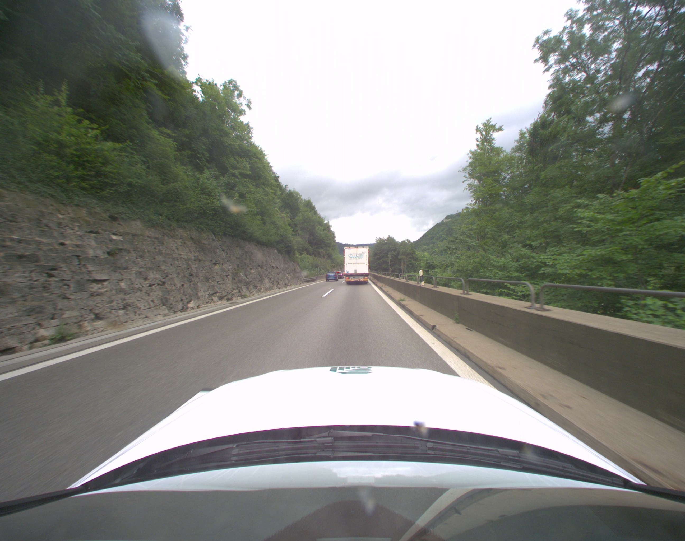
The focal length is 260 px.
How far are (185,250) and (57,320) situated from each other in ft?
19.9

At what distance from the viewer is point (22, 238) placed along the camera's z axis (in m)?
5.85

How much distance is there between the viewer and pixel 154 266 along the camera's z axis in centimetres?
934

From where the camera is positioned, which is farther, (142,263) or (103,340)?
(142,263)

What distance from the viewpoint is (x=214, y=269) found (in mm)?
13312

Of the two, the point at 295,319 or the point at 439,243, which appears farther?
the point at 439,243

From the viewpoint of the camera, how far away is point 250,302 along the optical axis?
12.5 meters

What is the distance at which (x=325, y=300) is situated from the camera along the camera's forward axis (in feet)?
43.2

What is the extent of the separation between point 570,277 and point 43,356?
13.9 m

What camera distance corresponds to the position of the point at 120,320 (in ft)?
24.0

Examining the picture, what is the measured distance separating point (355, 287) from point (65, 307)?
17.9 metres

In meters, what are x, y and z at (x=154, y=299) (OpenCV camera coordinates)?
(-6.60, 1.02, 8.78)

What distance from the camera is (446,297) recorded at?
7369mm

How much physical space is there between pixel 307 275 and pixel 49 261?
2856 cm

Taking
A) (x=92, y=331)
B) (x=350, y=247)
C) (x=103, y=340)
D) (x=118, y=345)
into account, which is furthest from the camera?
(x=350, y=247)

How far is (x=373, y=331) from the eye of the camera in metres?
6.34

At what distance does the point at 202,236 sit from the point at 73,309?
278 inches

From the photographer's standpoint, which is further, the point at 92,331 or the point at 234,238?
the point at 234,238

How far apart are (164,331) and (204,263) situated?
6.57 m

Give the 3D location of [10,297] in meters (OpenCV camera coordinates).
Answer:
(-6.88, 0.57, 5.24)

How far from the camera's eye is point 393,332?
20.7 feet

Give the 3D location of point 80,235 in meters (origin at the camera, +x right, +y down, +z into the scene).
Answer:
(-7.45, -0.91, 7.15)

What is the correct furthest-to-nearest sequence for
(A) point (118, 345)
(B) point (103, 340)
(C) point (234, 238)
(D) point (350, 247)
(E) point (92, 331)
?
(D) point (350, 247)
(C) point (234, 238)
(E) point (92, 331)
(B) point (103, 340)
(A) point (118, 345)
